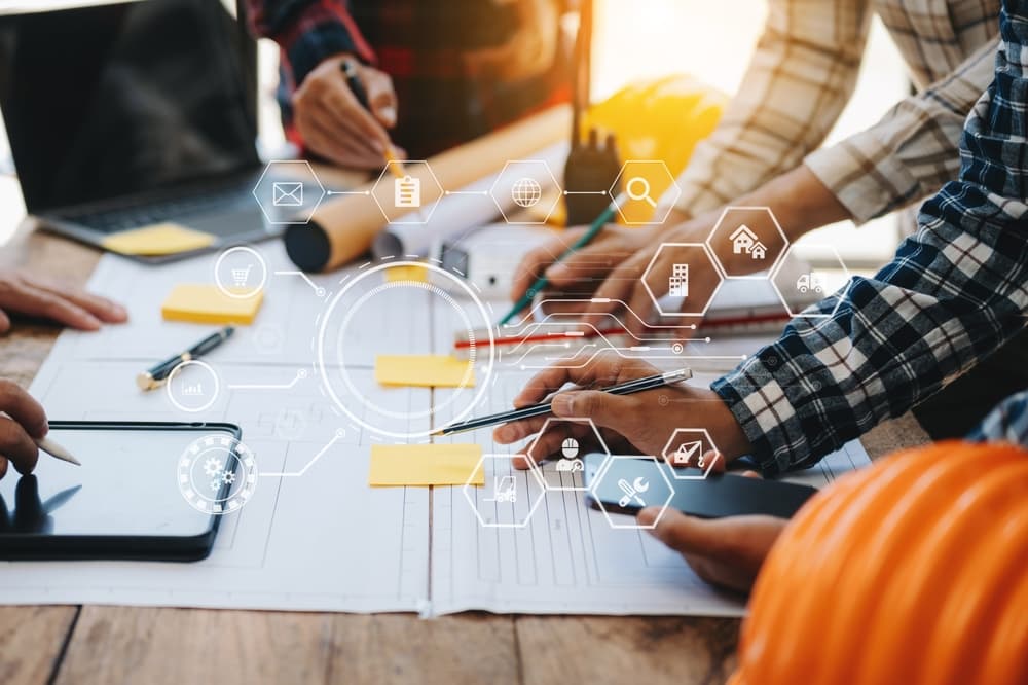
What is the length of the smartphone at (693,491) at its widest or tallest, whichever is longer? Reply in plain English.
0.14 m end to end.
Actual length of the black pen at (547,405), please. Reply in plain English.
About 0.18 m, I think.
